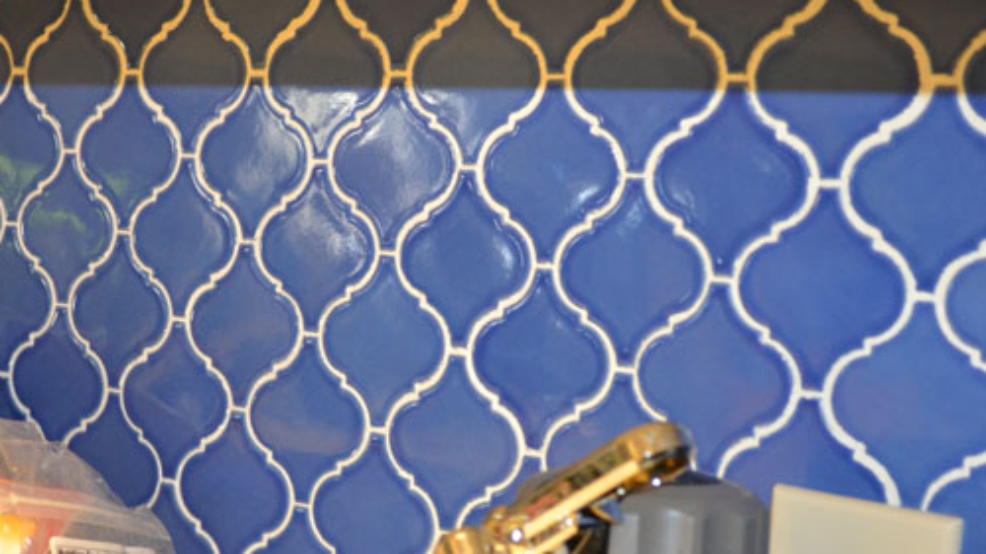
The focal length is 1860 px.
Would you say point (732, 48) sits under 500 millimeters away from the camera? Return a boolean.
False
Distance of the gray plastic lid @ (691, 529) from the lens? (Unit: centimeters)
Approx. 65.6 centimeters
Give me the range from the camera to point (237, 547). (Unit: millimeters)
Approx. 927 millimeters
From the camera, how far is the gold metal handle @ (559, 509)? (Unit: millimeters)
Approx. 640 millimeters
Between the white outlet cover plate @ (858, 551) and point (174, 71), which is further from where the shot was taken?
Point (174, 71)
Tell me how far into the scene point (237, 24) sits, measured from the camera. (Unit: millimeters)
Approx. 906 millimeters
